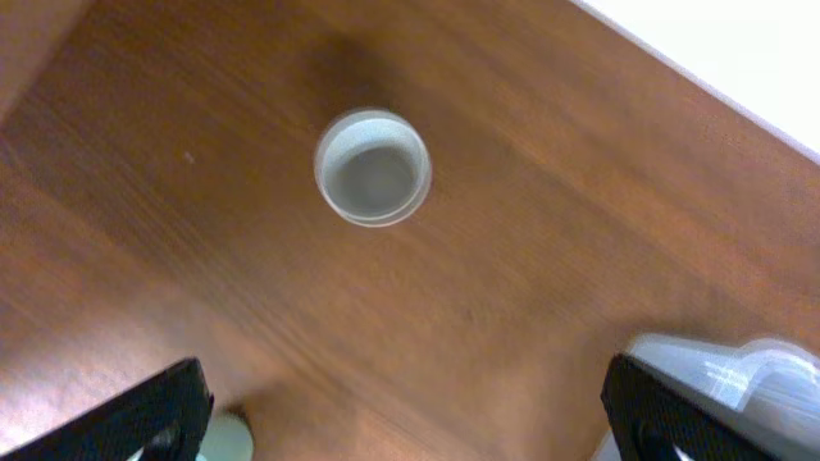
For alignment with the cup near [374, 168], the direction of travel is left.
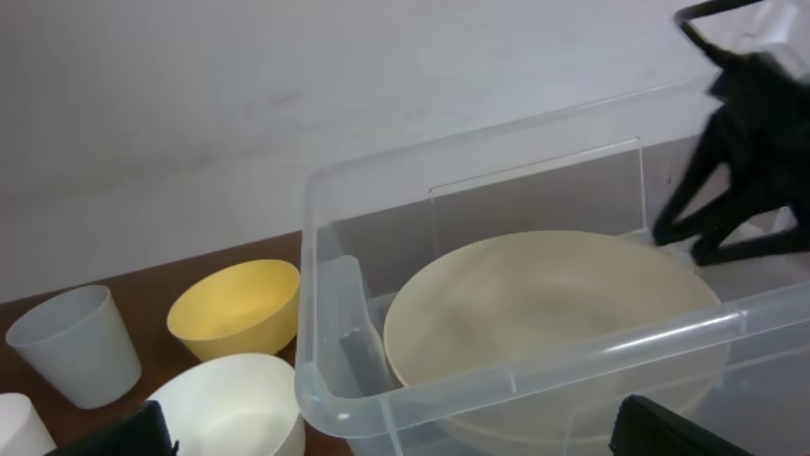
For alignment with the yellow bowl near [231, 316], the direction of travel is left.
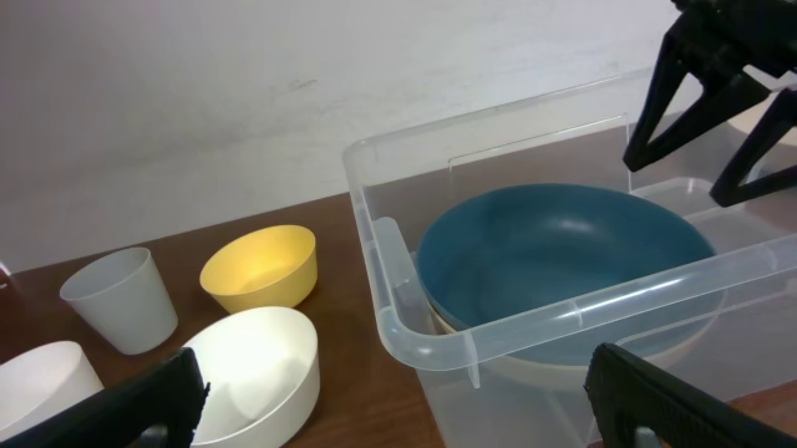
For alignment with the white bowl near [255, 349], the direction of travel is left.
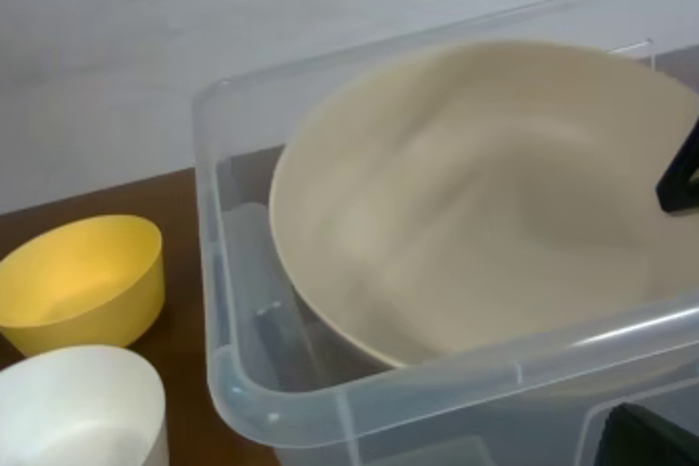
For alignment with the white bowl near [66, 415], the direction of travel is left.
